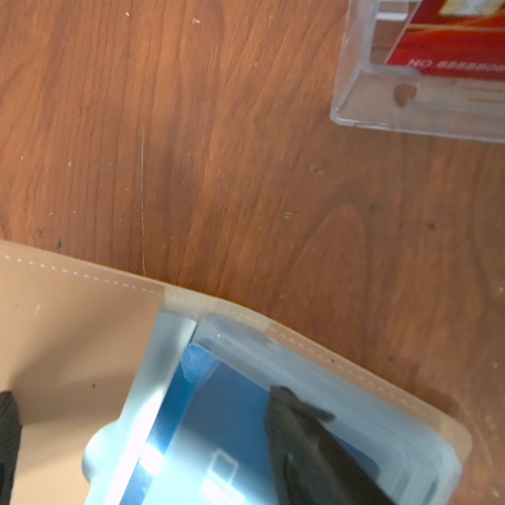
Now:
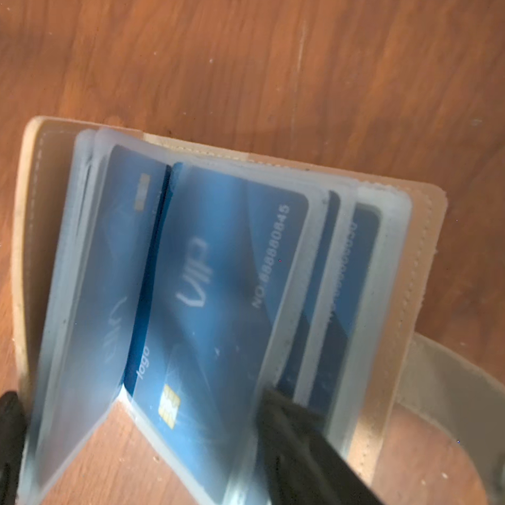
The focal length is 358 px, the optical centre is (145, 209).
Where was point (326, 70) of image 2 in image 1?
[165, 171]
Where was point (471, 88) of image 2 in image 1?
[280, 185]
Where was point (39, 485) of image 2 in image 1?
moved
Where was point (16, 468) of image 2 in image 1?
on the gripper
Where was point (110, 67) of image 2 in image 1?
out of view
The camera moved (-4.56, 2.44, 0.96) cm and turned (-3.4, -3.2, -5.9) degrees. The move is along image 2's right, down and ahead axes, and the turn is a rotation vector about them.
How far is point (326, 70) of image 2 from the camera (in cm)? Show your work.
Same point in image 1: (165, 171)
Lens distortion: small, but non-square pixels can throw off triangulation
Depth ≈ 12.2 cm
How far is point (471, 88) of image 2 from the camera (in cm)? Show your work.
Same point in image 1: (280, 185)
Lens distortion: small, but non-square pixels can throw off triangulation
Depth ≈ 10.8 cm
